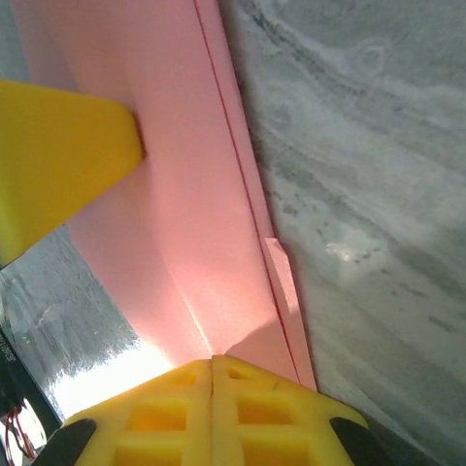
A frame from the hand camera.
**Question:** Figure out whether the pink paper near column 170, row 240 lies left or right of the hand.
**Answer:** Left

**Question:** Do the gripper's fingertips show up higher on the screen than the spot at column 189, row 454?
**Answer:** Yes

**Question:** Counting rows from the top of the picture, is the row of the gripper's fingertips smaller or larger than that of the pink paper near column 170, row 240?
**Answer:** Larger

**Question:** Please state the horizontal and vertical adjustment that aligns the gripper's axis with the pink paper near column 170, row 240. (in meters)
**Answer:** Left 0.011 meters; up 0.030 meters

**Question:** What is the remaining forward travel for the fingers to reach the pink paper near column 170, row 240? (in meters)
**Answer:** 0.015 meters

